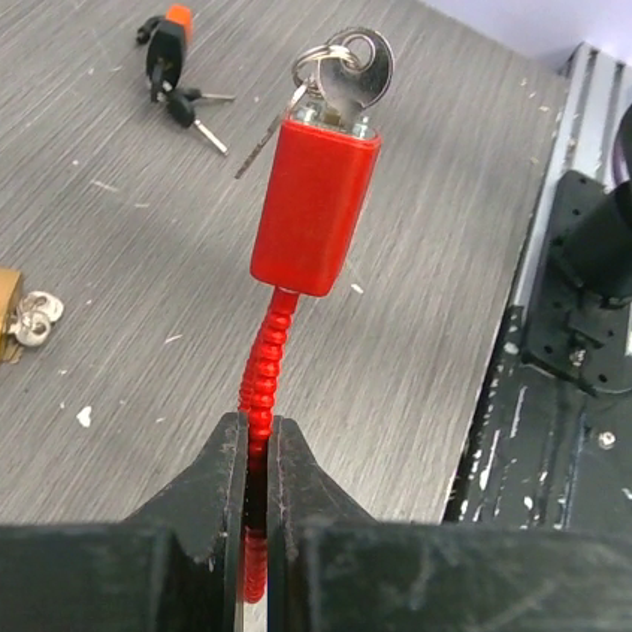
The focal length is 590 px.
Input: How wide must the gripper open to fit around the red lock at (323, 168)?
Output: 1.7 cm
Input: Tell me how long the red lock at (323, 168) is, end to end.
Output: 3.0 cm
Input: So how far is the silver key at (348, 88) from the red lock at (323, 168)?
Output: 1.8 cm
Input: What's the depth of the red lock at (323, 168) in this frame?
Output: 10.4 cm
